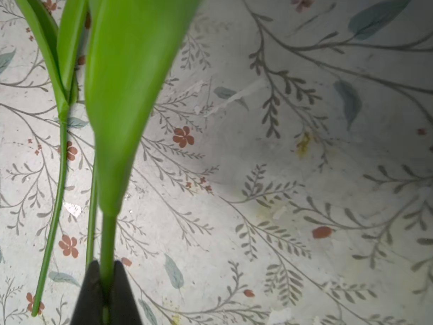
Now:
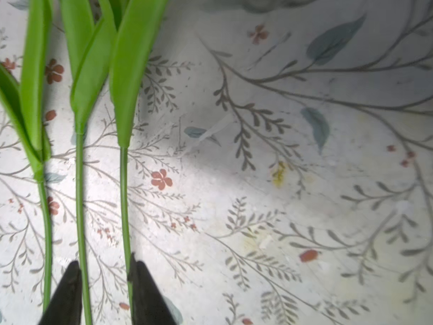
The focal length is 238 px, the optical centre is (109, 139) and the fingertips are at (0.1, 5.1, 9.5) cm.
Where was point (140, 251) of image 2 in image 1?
[151, 206]
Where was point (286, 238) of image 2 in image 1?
[301, 211]
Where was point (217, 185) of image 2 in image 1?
[238, 149]
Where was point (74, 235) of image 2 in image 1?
[87, 183]
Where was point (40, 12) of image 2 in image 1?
out of view
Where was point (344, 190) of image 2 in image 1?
[367, 169]
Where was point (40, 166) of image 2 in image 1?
[66, 107]
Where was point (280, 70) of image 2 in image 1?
[319, 41]
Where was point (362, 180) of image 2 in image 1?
[387, 161]
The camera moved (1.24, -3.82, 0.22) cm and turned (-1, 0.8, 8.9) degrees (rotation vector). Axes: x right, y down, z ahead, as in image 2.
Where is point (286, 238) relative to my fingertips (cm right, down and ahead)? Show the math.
In image 1: (301, 211)
Lens distortion: small
Corrected for the turn = (301, 211) rotated by (1, -0.8, -8.9) degrees = (303, 176)
Shift in y = 176 - 238 = -62 px
Pixels from centre = 176 - 139 = 37 px
Depth = (focal length * move down - pixels from centre * move ahead) / shift = (238 * (-3.82) - 37 * 0.22) / (-62) = (-909.16 - 8.14) / (-62) = -917.3 / (-62) = 14.8 cm
Right of the camera ~ 11.1 cm
Down from the camera ~ 5.8 cm
From the fingertips = (right, down, depth) - fingertips = (11.1, 5.8, 14.8) - (0.1, 5.1, 9.5) = (11.0, 0.7, 5.3) cm
Between the fingers? no
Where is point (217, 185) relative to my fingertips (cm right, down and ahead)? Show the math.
In image 1: (238, 149)
Lens distortion: small
Corrected for the turn = (238, 149) rotated by (1, -0.8, -8.9) degrees = (233, 125)
Shift in y = 125 - 185 = -60 px
Pixels from centre = 125 - 139 = -14 px
Depth = (focal length * move down - pixels from centre * move ahead) / shift = (238 * (-3.82) - (-14) * 0.22) / (-60) = (-909.16 - (-3.08)) / (-60) = -906.08 / (-60) = 15.1 cm
Right of the camera ~ 6.9 cm
Down from the camera ~ 2.7 cm
From the fingertips = (right, down, depth) - fingertips = (6.9, 2.7, 15.1) - (0.1, 5.1, 9.5) = (6.8, -2.4, 5.6) cm
Between the fingers? no
